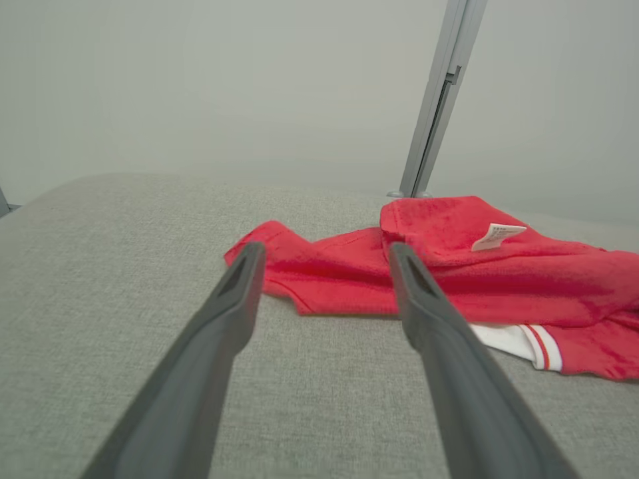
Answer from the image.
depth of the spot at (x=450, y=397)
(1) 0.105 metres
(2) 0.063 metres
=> 2
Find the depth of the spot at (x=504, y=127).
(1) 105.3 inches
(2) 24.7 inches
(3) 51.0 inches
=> 2
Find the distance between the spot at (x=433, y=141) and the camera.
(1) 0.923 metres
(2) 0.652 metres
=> 2
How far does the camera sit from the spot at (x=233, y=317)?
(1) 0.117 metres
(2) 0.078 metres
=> 2
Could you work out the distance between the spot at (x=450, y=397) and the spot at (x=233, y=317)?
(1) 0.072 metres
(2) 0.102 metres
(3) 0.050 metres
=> 3
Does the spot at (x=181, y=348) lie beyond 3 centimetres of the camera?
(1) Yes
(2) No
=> 1
